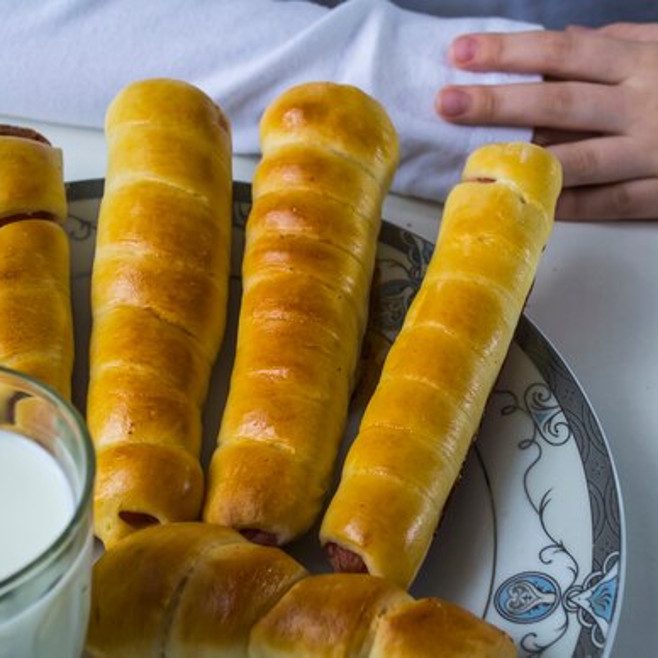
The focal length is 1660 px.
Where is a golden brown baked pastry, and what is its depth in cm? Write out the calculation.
Pixel: (158, 301)
Opposite edges: (141, 524), (172, 80)
Size in pixels = sqrt((172 - 141)^2 + (524 - 80)^2) = 445 px
True size ≈ 13.0 cm
Distance from the camera = focal length * true size / size in pixels = 1660 * 13.0 / 445 = 48.5 cm
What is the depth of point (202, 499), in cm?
45.5
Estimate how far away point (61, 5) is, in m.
0.589
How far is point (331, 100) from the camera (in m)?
0.511
